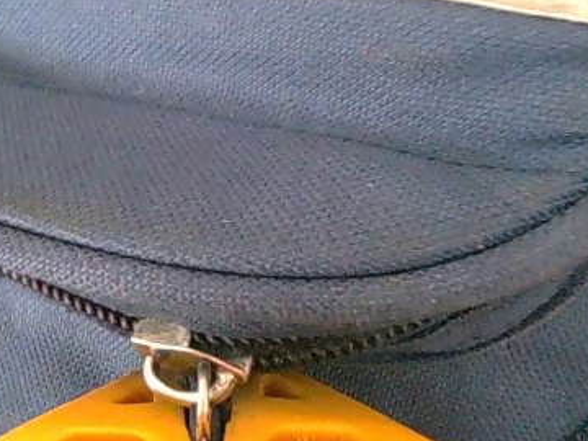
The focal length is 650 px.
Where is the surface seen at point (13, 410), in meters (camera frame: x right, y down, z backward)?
(-0.050, 0.034, -0.111)

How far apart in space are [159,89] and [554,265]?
56mm

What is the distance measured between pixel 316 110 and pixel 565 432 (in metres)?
0.057

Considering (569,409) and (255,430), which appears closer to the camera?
(255,430)

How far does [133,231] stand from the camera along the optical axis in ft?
0.263

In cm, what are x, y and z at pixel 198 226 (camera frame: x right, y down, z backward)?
(-1.2, 0.1, -7.9)

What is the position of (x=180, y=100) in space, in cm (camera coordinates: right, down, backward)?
(-1.6, -1.7, -9.1)

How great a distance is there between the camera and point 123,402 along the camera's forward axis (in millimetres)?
78

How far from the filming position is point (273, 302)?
0.075 metres

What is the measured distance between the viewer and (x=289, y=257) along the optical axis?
0.248 feet

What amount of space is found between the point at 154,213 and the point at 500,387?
5.2 cm

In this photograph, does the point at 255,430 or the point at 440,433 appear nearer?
the point at 255,430

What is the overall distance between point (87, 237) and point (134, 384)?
2.0 centimetres

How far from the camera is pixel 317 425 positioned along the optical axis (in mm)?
75

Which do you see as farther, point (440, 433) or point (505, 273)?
point (440, 433)

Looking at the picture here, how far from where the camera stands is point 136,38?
92mm

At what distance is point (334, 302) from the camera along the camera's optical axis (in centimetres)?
7.5

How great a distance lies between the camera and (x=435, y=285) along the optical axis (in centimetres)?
7.4

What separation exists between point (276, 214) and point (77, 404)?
3.3 cm

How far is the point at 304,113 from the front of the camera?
8.6 centimetres
